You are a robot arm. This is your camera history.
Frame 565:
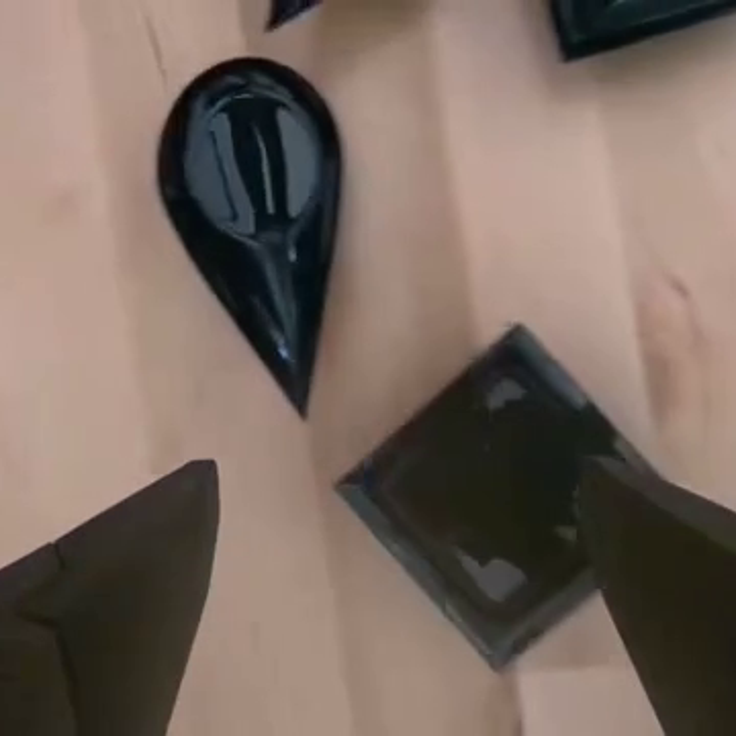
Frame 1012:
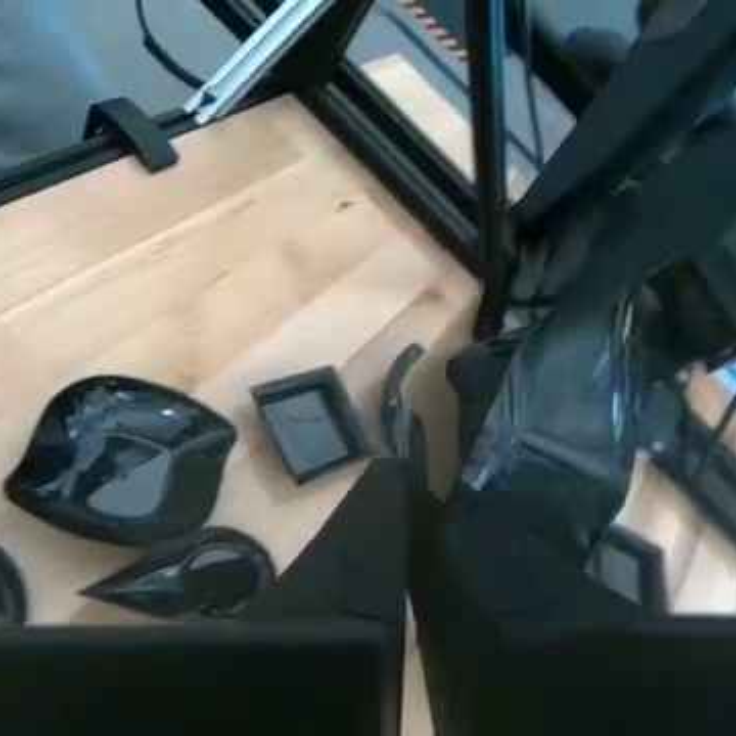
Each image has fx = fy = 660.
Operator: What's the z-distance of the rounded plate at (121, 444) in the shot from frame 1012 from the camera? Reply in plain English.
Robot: Looking through the camera, the rounded plate at (121, 444) in the shot from frame 1012 is about 12.2 in away.
